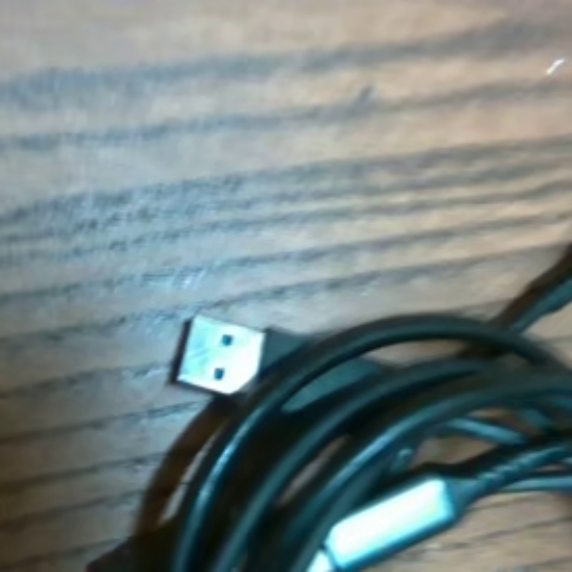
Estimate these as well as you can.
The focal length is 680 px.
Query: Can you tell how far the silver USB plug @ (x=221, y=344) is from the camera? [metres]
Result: ~0.117 m
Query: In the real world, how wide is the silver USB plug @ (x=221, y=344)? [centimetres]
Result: ~1.3 cm
